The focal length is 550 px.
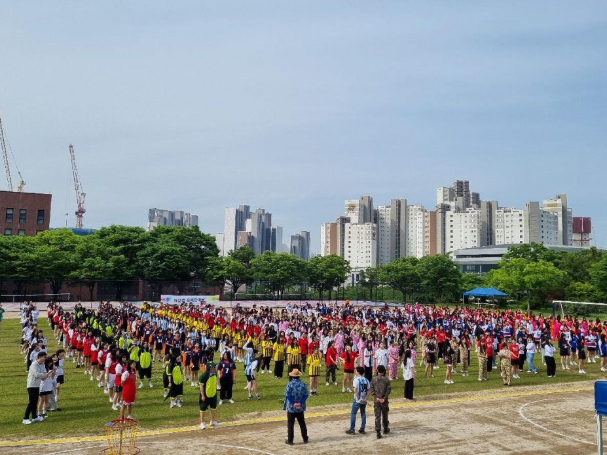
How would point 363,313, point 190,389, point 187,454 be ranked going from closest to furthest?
point 187,454 < point 190,389 < point 363,313

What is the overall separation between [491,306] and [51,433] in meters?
58.3

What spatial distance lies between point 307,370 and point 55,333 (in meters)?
18.4

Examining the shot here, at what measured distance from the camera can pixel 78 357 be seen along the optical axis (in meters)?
24.0

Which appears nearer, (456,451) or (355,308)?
(456,451)

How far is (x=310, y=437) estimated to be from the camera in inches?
521

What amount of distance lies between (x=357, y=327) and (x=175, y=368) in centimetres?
1564

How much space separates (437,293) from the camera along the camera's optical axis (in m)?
75.0

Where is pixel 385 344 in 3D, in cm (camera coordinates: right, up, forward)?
(314, -449, 2132)

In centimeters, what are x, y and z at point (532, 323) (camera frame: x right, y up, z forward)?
(1284, -541, 3118)

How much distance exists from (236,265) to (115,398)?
6250 cm

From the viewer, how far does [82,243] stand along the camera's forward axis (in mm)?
71369

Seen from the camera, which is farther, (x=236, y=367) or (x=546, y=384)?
(x=236, y=367)

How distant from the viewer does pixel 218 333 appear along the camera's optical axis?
27.9 meters

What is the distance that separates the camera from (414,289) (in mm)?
77121

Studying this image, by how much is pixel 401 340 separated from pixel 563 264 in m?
55.7

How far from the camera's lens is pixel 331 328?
1190 inches

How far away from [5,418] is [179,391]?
4554 mm

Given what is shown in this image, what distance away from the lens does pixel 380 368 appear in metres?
14.5

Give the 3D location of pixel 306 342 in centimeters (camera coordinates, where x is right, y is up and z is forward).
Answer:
(13, -456, 2219)

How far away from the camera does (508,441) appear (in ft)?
42.5

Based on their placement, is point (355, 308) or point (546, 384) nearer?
point (546, 384)

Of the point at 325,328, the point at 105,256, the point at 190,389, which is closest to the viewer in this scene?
the point at 190,389
